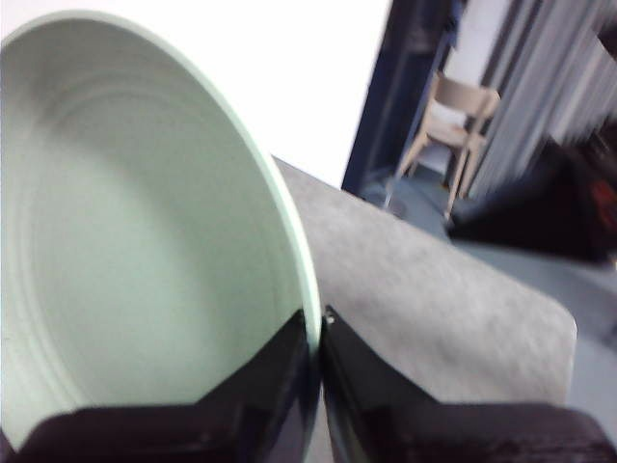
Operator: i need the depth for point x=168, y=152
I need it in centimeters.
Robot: 15.4
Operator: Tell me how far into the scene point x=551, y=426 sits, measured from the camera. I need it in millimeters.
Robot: 53
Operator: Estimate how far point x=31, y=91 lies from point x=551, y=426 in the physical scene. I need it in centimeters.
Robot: 18.3
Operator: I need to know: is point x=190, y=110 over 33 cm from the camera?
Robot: nope
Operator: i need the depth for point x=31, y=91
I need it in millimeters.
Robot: 158
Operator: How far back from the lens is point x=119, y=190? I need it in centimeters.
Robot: 17.0
